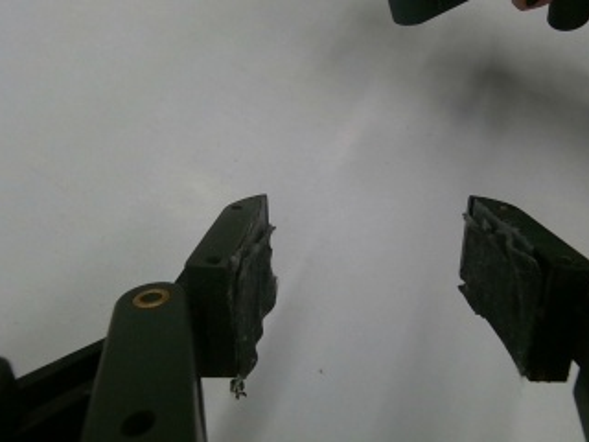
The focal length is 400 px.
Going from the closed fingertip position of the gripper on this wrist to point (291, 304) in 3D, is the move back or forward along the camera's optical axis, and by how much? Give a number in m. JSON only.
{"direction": "forward", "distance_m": 0.058}

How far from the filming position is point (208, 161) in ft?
0.638

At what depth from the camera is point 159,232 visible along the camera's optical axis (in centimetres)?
17.3

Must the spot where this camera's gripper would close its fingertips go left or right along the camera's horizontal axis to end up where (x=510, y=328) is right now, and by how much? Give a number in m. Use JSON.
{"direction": "right", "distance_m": 0.027}

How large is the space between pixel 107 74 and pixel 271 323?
14.9 cm

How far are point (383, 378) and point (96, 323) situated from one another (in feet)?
0.367

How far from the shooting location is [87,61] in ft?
0.687

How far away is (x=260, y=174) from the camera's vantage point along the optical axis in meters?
0.196

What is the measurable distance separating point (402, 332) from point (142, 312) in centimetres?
12.9

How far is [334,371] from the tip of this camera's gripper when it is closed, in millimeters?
75

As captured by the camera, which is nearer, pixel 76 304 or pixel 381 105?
pixel 76 304

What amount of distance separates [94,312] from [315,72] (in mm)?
172

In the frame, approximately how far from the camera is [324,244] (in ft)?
0.605

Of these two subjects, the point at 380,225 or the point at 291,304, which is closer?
the point at 291,304

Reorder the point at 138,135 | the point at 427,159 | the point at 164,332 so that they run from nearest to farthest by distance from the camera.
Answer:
the point at 164,332 < the point at 138,135 < the point at 427,159

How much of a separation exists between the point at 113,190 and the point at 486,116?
22.2 centimetres

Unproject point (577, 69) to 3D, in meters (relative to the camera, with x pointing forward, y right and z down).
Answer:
(0.300, 0.226, -0.122)

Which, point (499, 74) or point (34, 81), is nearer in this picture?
point (34, 81)

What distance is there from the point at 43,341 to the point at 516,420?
0.611ft

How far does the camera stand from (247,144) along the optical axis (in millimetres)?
203

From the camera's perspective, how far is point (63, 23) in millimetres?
219

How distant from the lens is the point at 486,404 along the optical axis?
16.2 cm

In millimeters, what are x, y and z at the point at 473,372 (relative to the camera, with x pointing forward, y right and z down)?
(167, 78, 66)

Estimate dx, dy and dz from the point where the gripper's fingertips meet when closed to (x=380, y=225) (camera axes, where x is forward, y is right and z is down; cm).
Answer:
(8.5, 2.3, 0.0)

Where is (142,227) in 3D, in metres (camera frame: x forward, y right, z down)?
(0.173, -0.063, 0.003)

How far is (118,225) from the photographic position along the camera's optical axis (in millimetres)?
171

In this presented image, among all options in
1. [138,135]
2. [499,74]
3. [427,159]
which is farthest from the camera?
[499,74]
